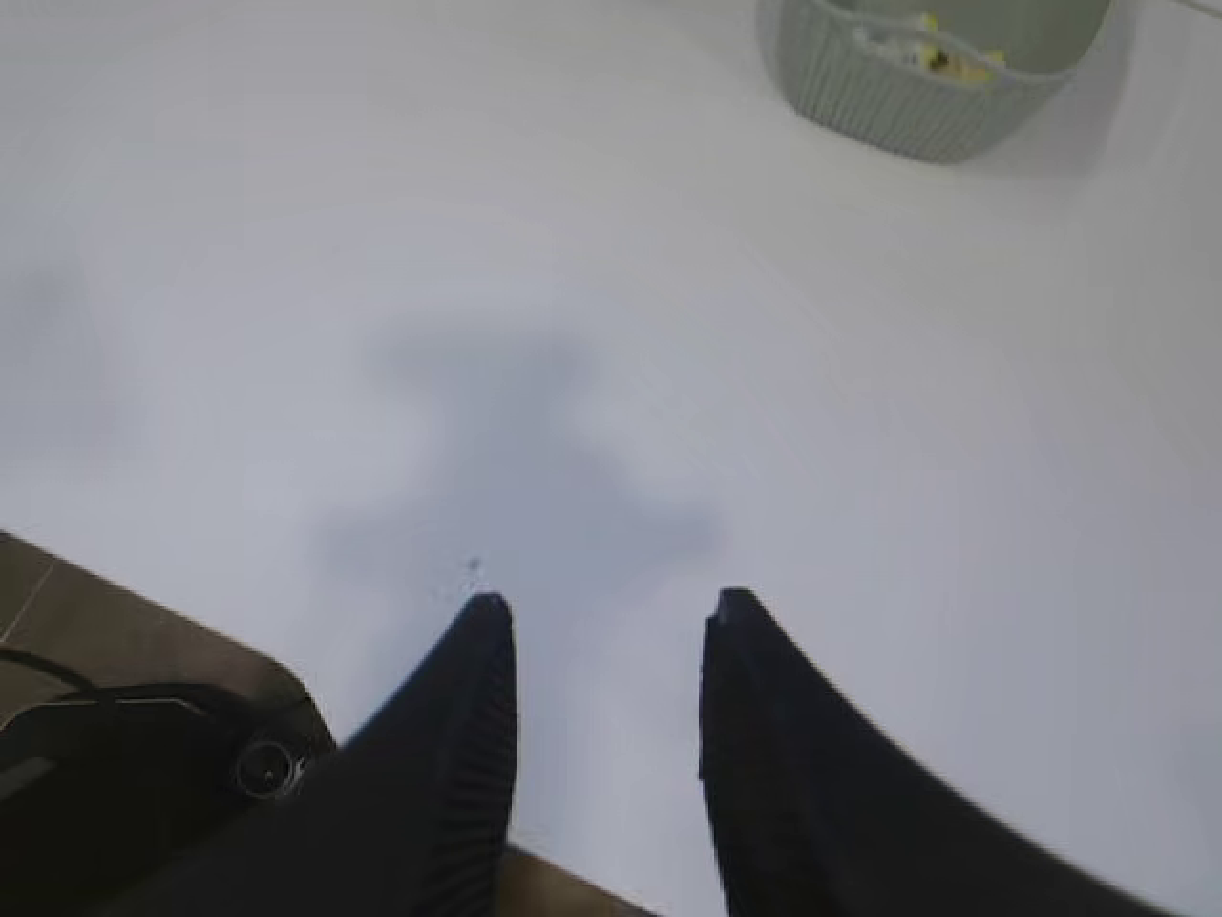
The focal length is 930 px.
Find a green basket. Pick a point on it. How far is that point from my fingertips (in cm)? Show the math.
Where the fingertips would meet: pixel (605, 619), depth ≈ 12.1 cm
Green basket: pixel (898, 86), depth ≈ 46.1 cm
Forward = object depth - fingertip depth = 46.1 - 12.1 = 34.0 cm
Right of the fingertips ≈ 14.0 cm
Down from the fingertips ≈ -19.0 cm
Straight-line distance = sqrt(forward^2 + right^2 + down^2) = sqrt(34.0^2 + 14.0^2 + (-19.0)^2) = 41.4 cm
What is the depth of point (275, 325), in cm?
45.9
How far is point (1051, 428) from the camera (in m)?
0.466
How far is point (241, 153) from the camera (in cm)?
49.1
